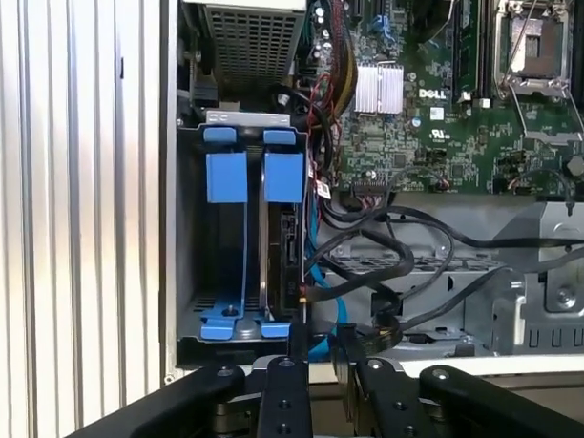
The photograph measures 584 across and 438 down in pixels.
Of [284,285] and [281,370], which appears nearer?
[281,370]

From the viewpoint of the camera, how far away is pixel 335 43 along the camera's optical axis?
0.270 meters

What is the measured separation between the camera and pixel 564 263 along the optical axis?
0.248 meters

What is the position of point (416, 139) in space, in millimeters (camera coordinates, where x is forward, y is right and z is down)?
(352, 116, -74)

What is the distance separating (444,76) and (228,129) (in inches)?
9.91

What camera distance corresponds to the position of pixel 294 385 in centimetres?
9.7

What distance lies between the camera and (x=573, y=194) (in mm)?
373

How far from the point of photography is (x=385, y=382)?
9.8 cm

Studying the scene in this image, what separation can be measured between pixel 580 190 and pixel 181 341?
39.9 centimetres

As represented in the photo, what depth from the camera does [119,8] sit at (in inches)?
13.37

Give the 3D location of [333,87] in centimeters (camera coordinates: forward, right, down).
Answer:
(27.6, 3.0, -9.6)

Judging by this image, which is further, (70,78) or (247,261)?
(70,78)

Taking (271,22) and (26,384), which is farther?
(26,384)

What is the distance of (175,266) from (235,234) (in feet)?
0.512

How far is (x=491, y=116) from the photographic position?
1.188 ft

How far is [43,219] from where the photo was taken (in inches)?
13.00

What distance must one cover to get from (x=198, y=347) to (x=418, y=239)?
24.7cm

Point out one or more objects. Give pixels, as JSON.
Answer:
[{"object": "blue disk wire", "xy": [316, 278]}]
